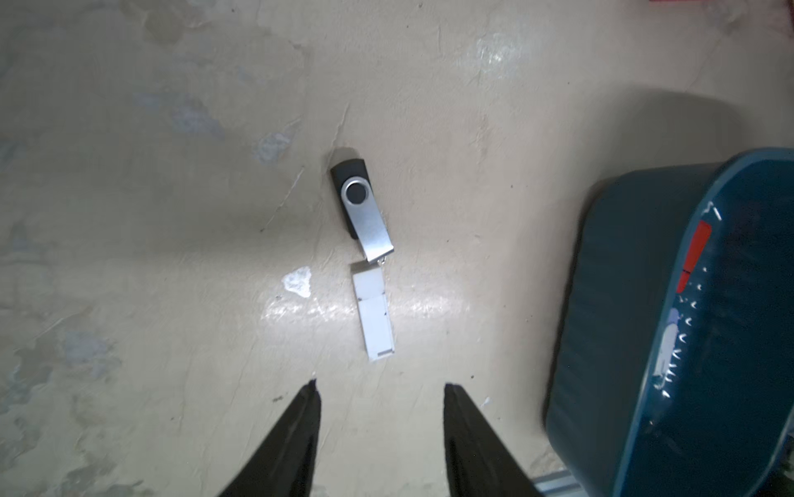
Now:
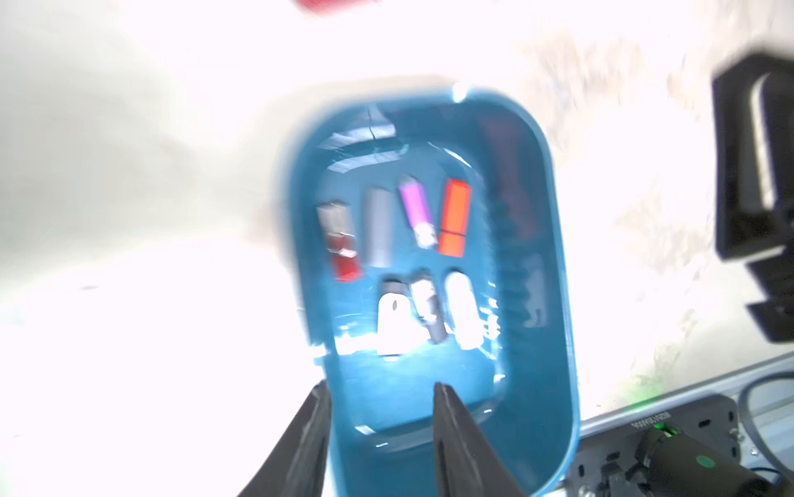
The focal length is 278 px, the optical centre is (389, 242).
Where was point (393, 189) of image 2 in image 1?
hidden
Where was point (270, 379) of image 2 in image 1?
[510, 371]
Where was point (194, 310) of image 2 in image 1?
[474, 299]
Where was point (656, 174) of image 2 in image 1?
out of view
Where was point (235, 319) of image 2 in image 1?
[502, 313]
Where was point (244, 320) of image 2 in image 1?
[508, 315]
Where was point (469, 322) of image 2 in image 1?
[668, 348]
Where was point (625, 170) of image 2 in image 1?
out of view
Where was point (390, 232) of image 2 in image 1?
hidden
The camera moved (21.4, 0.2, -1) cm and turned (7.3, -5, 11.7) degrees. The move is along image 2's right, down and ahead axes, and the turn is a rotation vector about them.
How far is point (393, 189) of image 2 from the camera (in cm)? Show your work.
In image 1: hidden, so can't triangulate
Estimated depth: about 20.8 cm
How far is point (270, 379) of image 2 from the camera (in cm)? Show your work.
In image 1: (510, 371)
Lens distortion: small, but non-square pixels can throw off triangulation
Estimated depth: about 20.0 cm
